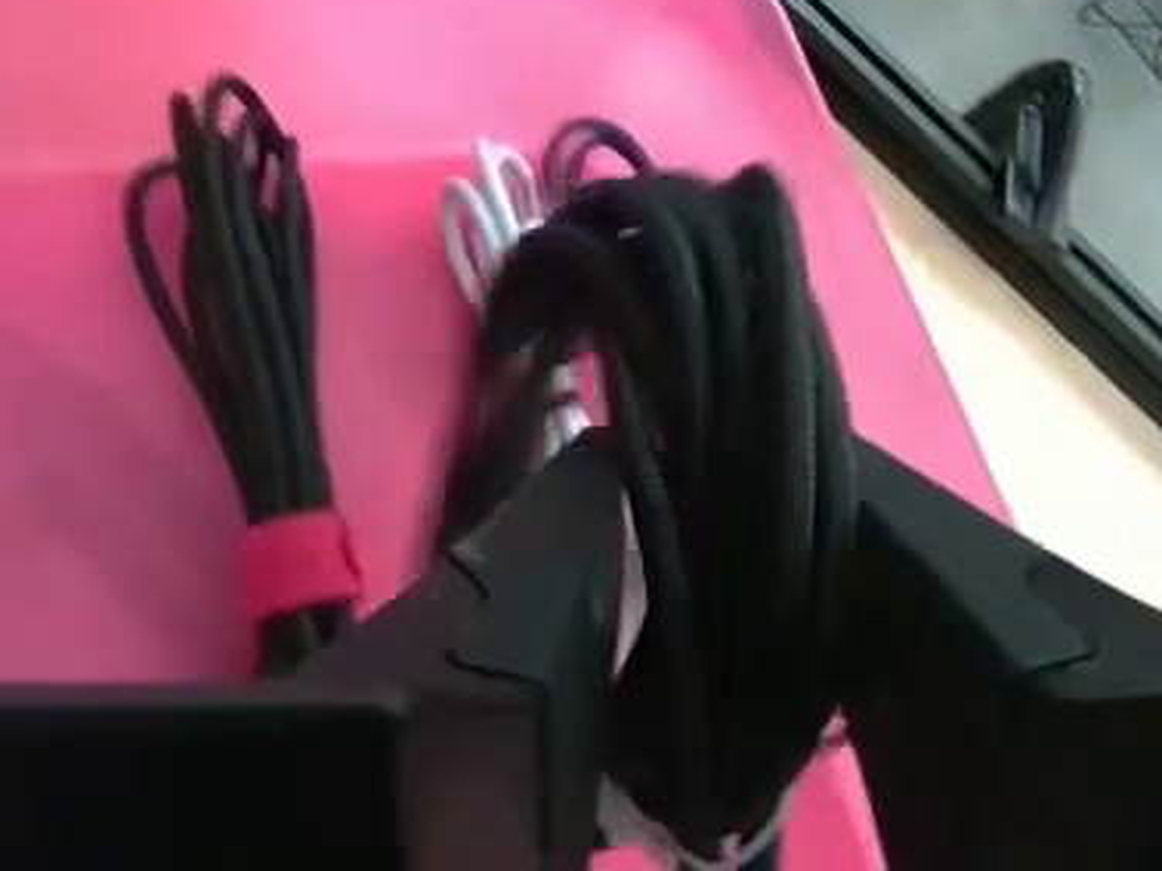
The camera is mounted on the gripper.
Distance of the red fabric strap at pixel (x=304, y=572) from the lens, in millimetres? 157mm, roughly.
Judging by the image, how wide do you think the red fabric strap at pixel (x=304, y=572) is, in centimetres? roughly 2cm
